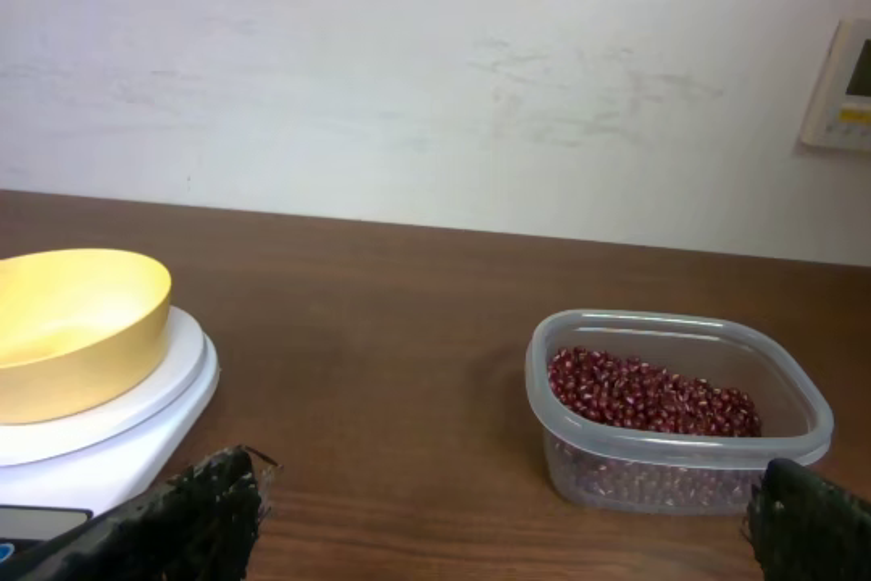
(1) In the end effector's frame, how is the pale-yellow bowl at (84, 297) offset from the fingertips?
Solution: Left by 0.27 metres / down by 0.07 metres / forward by 0.22 metres.
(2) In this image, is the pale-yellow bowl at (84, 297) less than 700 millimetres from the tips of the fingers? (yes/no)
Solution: Yes.
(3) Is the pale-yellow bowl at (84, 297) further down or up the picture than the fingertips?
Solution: Up.
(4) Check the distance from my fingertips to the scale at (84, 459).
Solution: 0.28 metres.
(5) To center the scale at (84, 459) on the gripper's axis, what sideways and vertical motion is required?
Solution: Left by 0.22 metres / down by 0.12 metres.
